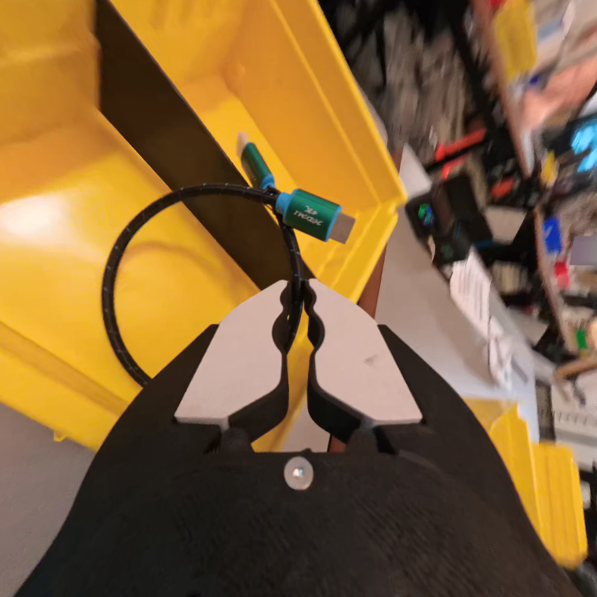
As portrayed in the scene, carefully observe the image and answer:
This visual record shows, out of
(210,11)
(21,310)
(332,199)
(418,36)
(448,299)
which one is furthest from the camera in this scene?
(418,36)

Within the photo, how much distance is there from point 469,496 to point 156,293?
0.656 ft

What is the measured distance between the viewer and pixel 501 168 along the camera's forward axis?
4.200 metres

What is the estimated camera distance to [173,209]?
0.201 m

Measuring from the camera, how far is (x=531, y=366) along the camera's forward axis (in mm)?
1039

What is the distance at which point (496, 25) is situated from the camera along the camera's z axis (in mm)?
1056

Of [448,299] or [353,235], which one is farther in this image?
[448,299]

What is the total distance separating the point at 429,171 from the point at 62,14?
2346 mm

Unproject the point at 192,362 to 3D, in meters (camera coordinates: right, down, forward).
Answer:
(-0.034, 0.020, 0.079)

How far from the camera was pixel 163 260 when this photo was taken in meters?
0.191

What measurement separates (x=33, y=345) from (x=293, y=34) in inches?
11.27

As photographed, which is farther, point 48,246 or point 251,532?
point 48,246

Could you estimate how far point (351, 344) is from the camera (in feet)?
0.283

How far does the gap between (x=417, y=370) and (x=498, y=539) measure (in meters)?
0.040

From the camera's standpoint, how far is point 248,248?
20.1 centimetres

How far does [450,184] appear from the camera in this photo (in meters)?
0.426

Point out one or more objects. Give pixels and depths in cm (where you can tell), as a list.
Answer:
- yellow bin [290, 97]: 23.4 cm
- braided black HDMI cable [109, 284]
- black divider [181, 135]: 15.4 cm

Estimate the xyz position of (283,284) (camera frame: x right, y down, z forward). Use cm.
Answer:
(-0.7, -0.7, 12.0)
